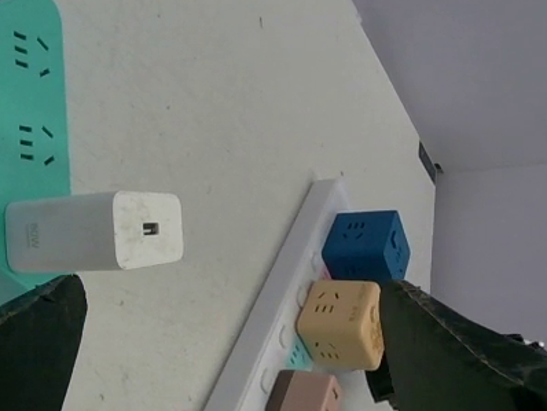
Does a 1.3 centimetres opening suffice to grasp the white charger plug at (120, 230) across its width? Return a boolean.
false

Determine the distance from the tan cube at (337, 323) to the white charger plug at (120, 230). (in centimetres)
25.8 centimetres

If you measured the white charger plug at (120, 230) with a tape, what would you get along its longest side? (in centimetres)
7.5 centimetres

